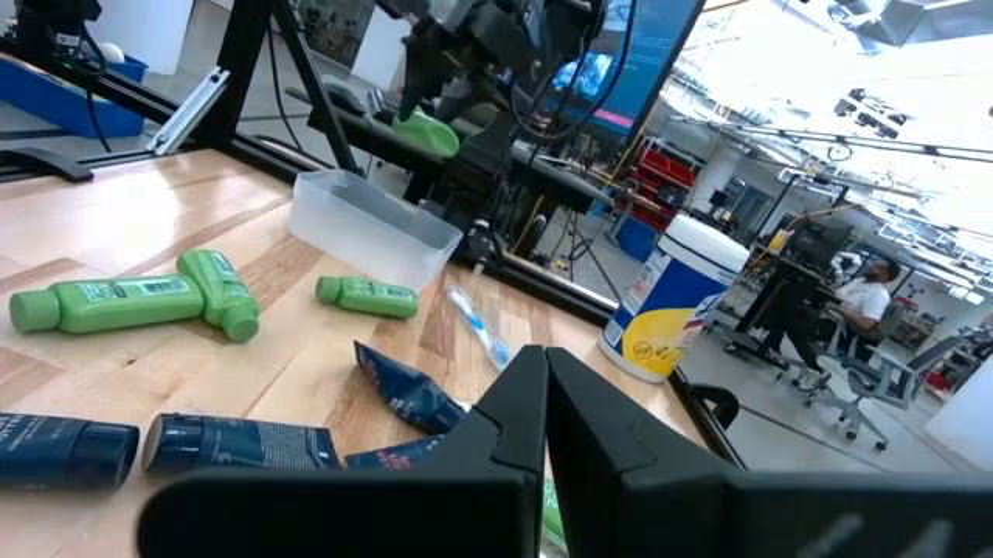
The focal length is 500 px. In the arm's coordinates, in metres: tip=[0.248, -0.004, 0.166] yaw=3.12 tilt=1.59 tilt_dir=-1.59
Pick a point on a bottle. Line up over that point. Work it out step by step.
Bottle: pixel (81, 307)
Where the gripper would land: below the picture
Gap right in the picture ≈ -0.207 m
Gap up in the picture ≈ 0.181 m
Picture right, in the arm's axes = (cos(yaw), sin(yaw)) = (cos(3.12), sin(3.12)) = (-1.000, 0.022)
Picture up, in the arm's axes = (-sin(yaw), cos(yaw)) = (-0.022, -1.000)
Move = gap right × picture right + gap up × picture up = -0.207 × (-1.000, 0.022) + 0.181 × (-0.022, -1.000) = (0.203, -0.186) m
Goal = tip + move = (0.248, -0.004) + (0.203, -0.186) = (0.451, -0.190) m
Distance to move = √(0.203² + (-0.186)²) = 0.275 m
Lined up to begin with (within 0.02 m)? 0.275 ≥ 0.02, so no
